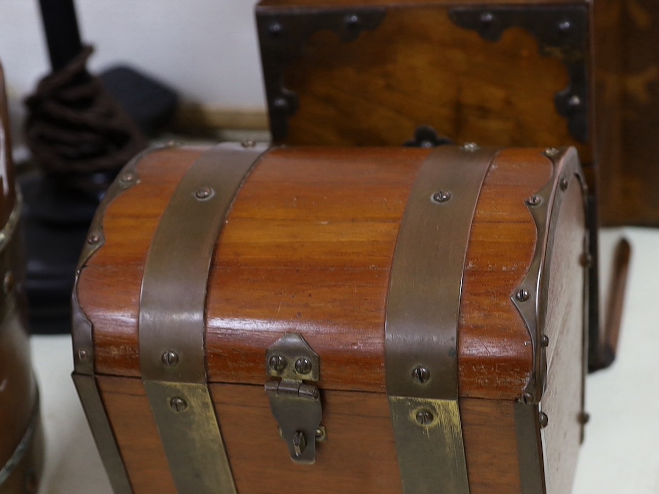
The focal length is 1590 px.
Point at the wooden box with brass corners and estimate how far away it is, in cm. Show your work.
Pixel: (341, 355)
Edge pixels: (76, 328), (581, 383)
Size in pixels = sqrt((581 - 76)**2 + (383 - 328)**2) = 508 px
Physical size ~ 21.0 cm
Distance from the camera = focal length * physical size / size in pixels = 1590 * 21.0 / 508 = 65.7 cm
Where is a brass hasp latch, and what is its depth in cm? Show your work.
Pixel: (296, 395)
Edge pixels: (288, 333), (305, 463)
Size in pixels = sqrt((305 - 288)**2 + (463 - 333)**2) = 131 px
Physical size ~ 5.3 cm
Distance from the camera = focal length * physical size / size in pixels = 1590 * 5.3 / 131 = 64.3 cm
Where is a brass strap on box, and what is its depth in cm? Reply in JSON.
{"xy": [435, 362], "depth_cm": 62.1}
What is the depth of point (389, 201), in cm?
66.3
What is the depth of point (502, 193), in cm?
65.3
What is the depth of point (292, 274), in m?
0.648
